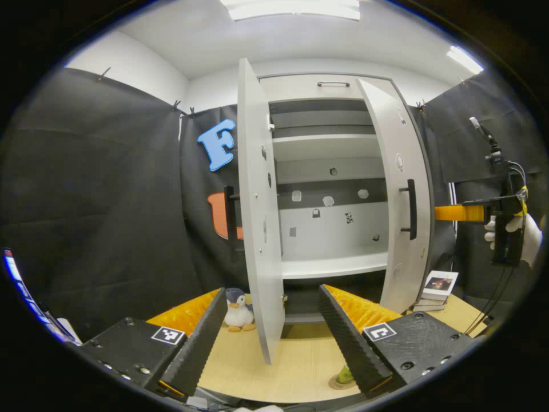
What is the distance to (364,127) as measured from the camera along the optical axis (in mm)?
674

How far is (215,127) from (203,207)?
559mm

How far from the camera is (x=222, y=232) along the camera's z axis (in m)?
1.003

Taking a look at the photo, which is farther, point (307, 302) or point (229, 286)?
point (229, 286)

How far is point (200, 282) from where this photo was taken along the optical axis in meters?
1.015

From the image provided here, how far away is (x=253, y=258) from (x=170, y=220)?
2.669 feet

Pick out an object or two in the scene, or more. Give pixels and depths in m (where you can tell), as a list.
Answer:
- bottle (345, 375)
- toy penguin (238, 311): 0.608 m
- cabinet (331, 229): 0.715 m

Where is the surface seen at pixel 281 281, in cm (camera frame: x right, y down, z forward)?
(2.0, 23.1, 45.7)

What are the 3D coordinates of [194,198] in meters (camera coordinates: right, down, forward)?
(-0.469, -0.053, 0.997)

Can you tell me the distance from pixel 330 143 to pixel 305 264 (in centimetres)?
44.9

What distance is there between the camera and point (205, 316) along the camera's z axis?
0.295 ft

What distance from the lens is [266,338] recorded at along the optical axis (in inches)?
9.85

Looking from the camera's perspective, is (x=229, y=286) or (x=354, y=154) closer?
(x=354, y=154)

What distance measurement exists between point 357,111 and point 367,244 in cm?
60.6

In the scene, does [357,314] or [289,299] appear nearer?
[357,314]

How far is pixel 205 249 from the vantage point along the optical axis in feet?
3.305

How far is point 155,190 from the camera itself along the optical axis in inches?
30.53

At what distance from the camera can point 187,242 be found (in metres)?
0.997
